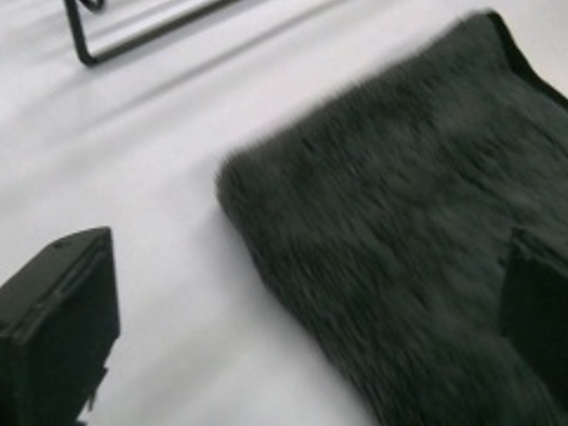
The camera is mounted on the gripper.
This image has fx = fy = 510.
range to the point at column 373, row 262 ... 6.0 inches
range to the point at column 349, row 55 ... 8.8 inches
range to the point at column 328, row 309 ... 5.7 inches
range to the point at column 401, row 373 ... 5.4 inches
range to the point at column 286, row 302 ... 6.0 inches
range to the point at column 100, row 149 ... 6.9 inches
